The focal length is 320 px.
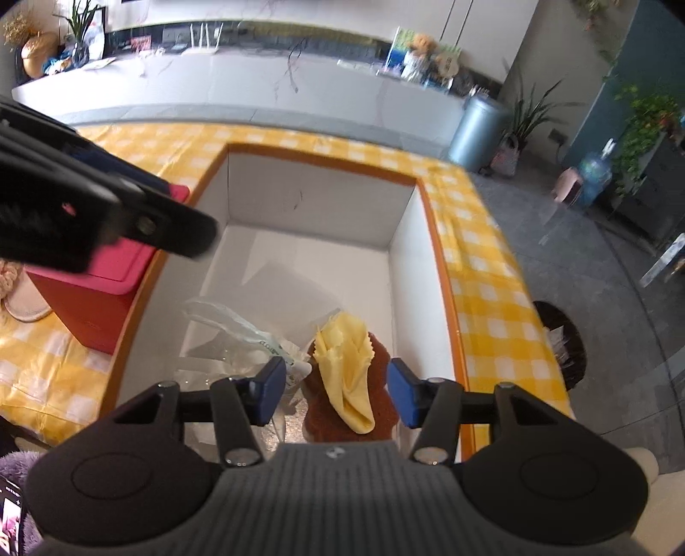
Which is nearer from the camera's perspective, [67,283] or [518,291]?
[67,283]

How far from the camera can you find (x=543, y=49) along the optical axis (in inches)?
48.34

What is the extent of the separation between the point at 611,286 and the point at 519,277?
1442mm

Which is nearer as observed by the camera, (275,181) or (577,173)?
(275,181)

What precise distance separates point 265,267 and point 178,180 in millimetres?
208

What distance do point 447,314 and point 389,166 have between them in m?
0.39

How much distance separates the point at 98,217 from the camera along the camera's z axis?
0.06 m

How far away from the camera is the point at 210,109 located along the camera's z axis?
140.2 cm

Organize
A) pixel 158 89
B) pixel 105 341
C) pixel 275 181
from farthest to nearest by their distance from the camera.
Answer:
1. pixel 158 89
2. pixel 275 181
3. pixel 105 341

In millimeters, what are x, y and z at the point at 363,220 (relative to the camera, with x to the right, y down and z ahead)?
(28, -78, 360)

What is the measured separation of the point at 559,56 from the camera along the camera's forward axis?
1227mm

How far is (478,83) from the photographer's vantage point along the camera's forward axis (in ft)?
4.90

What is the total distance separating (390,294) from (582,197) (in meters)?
2.21

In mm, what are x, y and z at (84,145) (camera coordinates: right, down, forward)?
(-109, -61, 94)

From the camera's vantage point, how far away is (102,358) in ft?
0.77

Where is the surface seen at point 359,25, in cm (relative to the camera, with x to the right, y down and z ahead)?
(11.2, -141.1, 129.1)

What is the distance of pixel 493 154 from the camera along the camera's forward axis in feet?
4.78

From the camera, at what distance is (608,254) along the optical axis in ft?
4.77

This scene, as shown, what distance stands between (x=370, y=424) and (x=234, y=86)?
1.71 m

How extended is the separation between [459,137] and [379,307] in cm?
150.5

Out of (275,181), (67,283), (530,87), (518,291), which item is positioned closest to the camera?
(67,283)

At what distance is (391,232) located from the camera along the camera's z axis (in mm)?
374

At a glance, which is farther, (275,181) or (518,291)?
(518,291)
